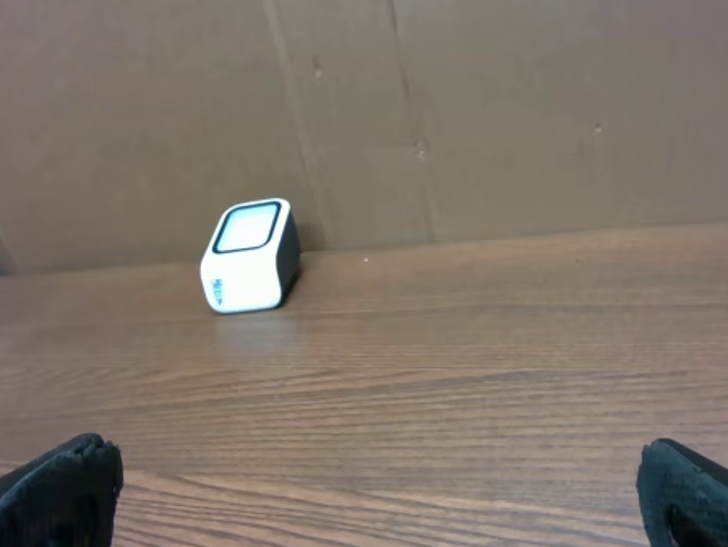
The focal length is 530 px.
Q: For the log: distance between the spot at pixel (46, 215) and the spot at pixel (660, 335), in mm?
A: 902 millimeters
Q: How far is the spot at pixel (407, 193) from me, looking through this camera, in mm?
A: 637 millimeters
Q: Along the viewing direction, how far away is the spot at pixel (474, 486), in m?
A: 0.311 meters
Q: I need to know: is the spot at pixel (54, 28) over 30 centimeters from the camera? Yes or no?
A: yes
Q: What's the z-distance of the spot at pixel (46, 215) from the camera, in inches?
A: 34.6 inches
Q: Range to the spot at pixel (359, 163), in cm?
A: 63.9 centimeters
